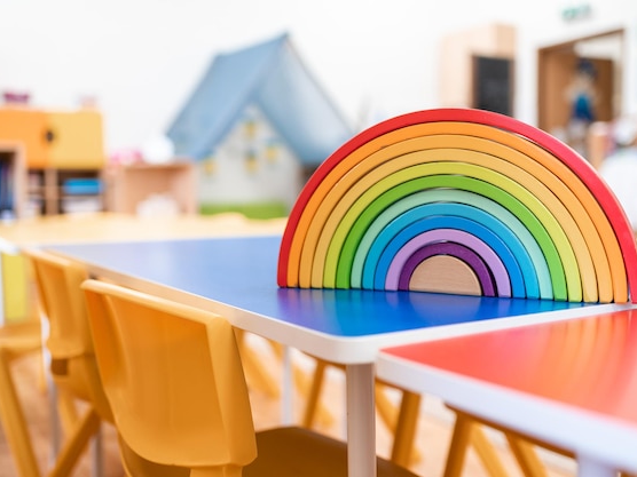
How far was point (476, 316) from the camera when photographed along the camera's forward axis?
0.76m

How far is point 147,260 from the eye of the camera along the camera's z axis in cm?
145

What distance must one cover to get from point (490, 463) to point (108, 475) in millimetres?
1149

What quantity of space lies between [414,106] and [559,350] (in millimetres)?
8619

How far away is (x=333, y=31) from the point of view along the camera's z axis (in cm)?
870

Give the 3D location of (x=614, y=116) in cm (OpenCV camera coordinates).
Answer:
(333, -138, 827)

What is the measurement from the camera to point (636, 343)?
65cm

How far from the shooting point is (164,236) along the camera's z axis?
2.23 m

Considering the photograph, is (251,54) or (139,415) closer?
(139,415)

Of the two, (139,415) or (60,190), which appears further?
(60,190)

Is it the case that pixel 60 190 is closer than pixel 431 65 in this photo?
Yes

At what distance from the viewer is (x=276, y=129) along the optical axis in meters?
7.12

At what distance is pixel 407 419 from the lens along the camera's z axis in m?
1.77

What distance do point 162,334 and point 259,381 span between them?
7.52ft

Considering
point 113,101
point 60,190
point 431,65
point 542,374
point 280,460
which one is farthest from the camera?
point 431,65

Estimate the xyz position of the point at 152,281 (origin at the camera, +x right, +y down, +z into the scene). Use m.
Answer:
(-0.25, 0.06, 1.08)

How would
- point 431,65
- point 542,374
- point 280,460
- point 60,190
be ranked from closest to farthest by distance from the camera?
1. point 542,374
2. point 280,460
3. point 60,190
4. point 431,65

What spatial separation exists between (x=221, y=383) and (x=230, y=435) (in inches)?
2.5

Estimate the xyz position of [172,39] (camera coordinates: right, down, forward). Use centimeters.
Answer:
(-155, -212, 778)

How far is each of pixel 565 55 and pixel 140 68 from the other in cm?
453

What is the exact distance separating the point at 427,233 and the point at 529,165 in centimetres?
16

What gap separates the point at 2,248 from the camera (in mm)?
1953

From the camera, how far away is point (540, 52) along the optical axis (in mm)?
7812
